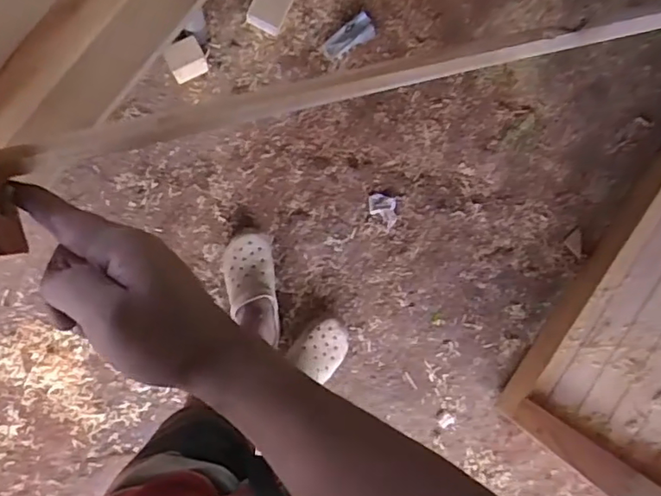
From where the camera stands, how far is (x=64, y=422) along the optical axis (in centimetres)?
122.3

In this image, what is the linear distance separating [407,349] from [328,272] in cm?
25.6

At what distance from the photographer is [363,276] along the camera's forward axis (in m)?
1.269

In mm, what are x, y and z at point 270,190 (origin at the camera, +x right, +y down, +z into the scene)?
(-134, -127, 1247)

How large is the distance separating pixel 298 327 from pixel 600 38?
0.995m

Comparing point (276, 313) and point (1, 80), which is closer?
point (1, 80)

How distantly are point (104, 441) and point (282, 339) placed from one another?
44.7 cm

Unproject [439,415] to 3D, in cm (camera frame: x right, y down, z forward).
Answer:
(25.2, 38.7, 130.4)

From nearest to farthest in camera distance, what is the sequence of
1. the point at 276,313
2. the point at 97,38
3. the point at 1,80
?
the point at 1,80
the point at 97,38
the point at 276,313

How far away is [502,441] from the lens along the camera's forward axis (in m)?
1.335

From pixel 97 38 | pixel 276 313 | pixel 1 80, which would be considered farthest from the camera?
pixel 276 313

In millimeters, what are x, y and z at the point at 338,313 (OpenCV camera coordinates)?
(17, 146, 1264)

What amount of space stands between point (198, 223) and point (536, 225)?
2.496 feet

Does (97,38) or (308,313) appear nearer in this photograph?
(97,38)

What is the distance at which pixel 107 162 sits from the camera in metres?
1.199

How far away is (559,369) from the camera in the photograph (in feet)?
3.947

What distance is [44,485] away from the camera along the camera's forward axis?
1.238 m

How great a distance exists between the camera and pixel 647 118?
4.257ft

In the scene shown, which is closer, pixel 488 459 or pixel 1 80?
pixel 1 80

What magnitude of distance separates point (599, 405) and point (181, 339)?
1162mm

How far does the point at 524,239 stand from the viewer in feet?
4.234

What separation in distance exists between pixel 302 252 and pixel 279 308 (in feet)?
0.459

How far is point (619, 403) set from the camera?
122.0 cm
